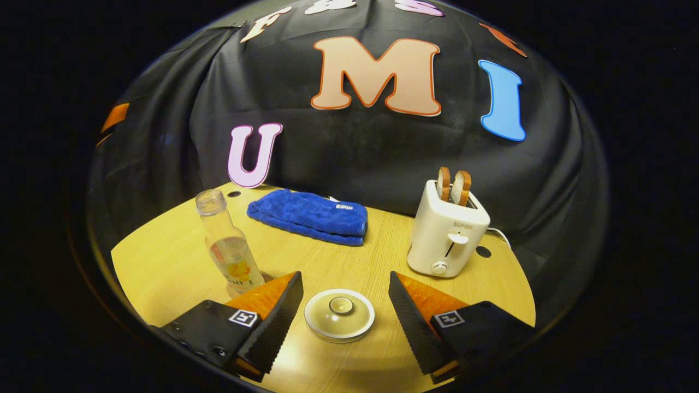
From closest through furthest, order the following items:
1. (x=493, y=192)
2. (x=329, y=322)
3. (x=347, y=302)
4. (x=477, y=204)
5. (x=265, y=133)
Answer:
1. (x=329, y=322)
2. (x=347, y=302)
3. (x=477, y=204)
4. (x=493, y=192)
5. (x=265, y=133)

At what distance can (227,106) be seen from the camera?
1.785 feet

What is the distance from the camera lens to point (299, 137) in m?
0.564

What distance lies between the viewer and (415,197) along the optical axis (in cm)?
52.5

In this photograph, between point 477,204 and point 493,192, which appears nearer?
point 477,204

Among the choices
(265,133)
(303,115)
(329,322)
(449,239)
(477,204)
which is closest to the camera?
(329,322)

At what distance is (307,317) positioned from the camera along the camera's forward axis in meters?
0.168

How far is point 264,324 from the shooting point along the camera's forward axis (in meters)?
0.061

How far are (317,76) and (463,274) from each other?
746mm

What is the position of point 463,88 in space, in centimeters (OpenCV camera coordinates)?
(31.5, -35.9, 31.5)

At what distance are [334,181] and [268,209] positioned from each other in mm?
256

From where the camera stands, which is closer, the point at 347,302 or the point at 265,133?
the point at 347,302

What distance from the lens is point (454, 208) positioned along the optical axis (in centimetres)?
26.0

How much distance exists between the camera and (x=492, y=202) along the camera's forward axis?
405 millimetres

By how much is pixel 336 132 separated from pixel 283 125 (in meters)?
0.210

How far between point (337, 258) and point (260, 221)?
25.1 cm

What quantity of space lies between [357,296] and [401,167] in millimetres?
421

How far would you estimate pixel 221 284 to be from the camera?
9.06 inches

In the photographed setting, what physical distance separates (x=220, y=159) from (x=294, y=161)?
0.383 m

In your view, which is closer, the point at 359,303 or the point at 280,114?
the point at 359,303

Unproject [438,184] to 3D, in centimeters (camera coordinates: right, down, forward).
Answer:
(20.5, -4.5, 37.3)

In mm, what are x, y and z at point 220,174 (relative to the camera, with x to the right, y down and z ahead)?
(-592, -138, 631)

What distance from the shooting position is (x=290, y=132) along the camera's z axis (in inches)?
22.05
